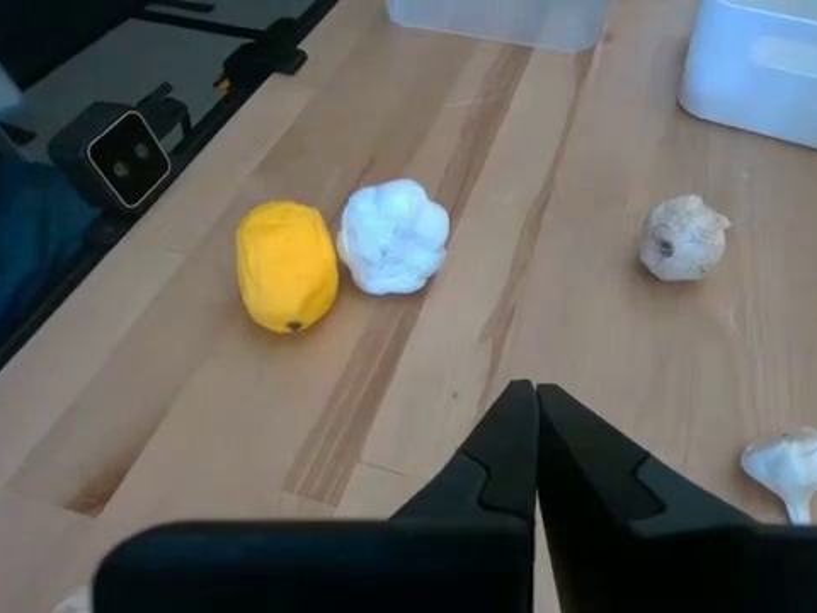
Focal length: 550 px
Quick one: is the garlic bulb at pixel column 683, row 239 under 3 inches wide?
(1) Yes (2) No
Answer:
(1)
Depth of the garlic bulb at pixel column 683, row 239 from the viewer?
(1) 10.9 inches (2) 5.1 inches
Answer:
(1)
How wide do my fingers need to spread to hold the yellow lemon?
(1) 1.0 inches (2) 1.8 inches
Answer:
(2)
What is the length of the yellow lemon at its widest or tallest, whichever is longer?
(1) 2.5 inches (2) 7.0 inches (3) 3.6 inches (4) 5.0 inches
Answer:
(1)
What's the length of the vector from the yellow lemon at pixel column 286, row 261 to the garlic bulb at pixel column 683, row 239?
(1) 7.6 inches (2) 10.6 inches
Answer:
(1)
